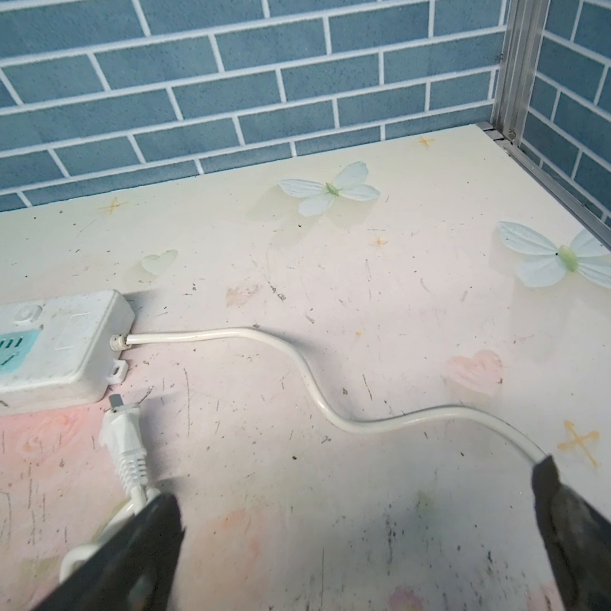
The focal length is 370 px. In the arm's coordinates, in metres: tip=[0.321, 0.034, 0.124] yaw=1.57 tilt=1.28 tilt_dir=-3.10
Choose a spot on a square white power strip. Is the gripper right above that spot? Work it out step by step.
Square white power strip: at (20, 357)
Going straight down, the gripper lands at: (382, 599)
Offset right in the picture ≈ -0.235 m
Offset up in the picture ≈ 0.116 m
Picture right, in the arm's axes = (cos(yaw), sin(yaw)) = (cos(1.57), sin(1.57)) = (0.001, 1.000)
Picture up, in the arm's axes = (-sin(yaw), cos(yaw)) = (-1.000, 0.001)
Move = offset right · picture right + offset up · picture up = -0.235 · (0.001, 1.000) + 0.116 · (-1.000, 0.001) = (-0.116, -0.235) m
New position = tip + move = (0.321, 0.034) + (-0.116, -0.235) = (0.205, -0.201) m
Length of the move = √((-0.116)² + (-0.235)²) = 0.262 m
Lined up (within 0.02 m)? 0.262 ≥ 0.02, so no
